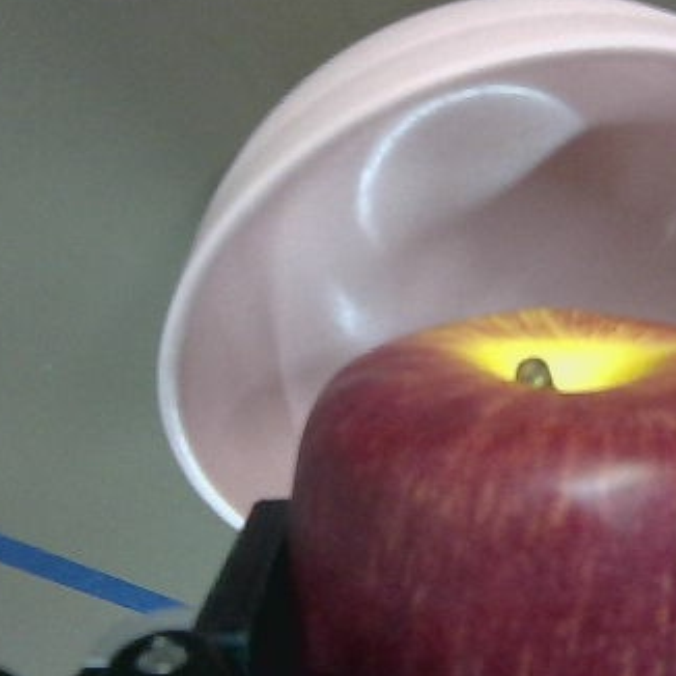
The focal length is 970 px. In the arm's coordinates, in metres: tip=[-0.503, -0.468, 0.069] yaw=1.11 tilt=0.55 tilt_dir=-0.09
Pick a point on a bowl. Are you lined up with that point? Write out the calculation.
Bowl: pixel (488, 175)
Where the gripper would land: (466, 260)
Offset right in the image ≈ 0.005 m
Offset up in the image ≈ 0.021 m
Image right, in the arm's axes = (cos(yaw), sin(yaw)) = (cos(1.11), sin(1.11)) = (0.445, 0.896)
Image up, in the arm's axes = (-sin(yaw), cos(yaw)) = (-0.896, 0.445)
Move = offset right × image right + offset up × image up = 0.005 × (0.445, 0.896) + 0.021 × (-0.896, 0.445) = (-0.017, 0.014) m
Goal = tip + move = (-0.503, -0.468) + (-0.017, 0.014) = (-0.520, -0.454) m
Length of the move = √((-0.017)² + 0.014²) = 0.022 m
Lined up (within 0.02 m)? 0.022 ≥ 0.02, so no
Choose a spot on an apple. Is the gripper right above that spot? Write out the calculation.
Apple: pixel (573, 550)
Where the gripper would land: (466, 260)
Offset right in the image ≈ -0.007 m (measured in the arm's xy plane; from this camera angle, the point appears right of the landing spot)
Offset up in the image ≈ 0.042 m (measured in the arm's xy plane; from this camera angle, the point appears below the landing spot)
Image right, in the arm's axes = (cos(yaw), sin(yaw)) = (cos(1.11), sin(1.11)) = (0.445, 0.896)
Image up, in the arm's axes = (-sin(yaw), cos(yaw)) = (-0.896, 0.445)
Move = offset right × image right + offset up × image up = -0.007 × (0.445, 0.896) + 0.042 × (-0.896, 0.445) = (-0.041, 0.012) m
Goal = tip + move = (-0.503, -0.468) + (-0.041, 0.012) = (-0.544, -0.456) m
Length of the move = √((-0.041)² + 0.012²) = 0.043 m
Lined up (within 0.02 m)? 0.043 ≥ 0.02, so no
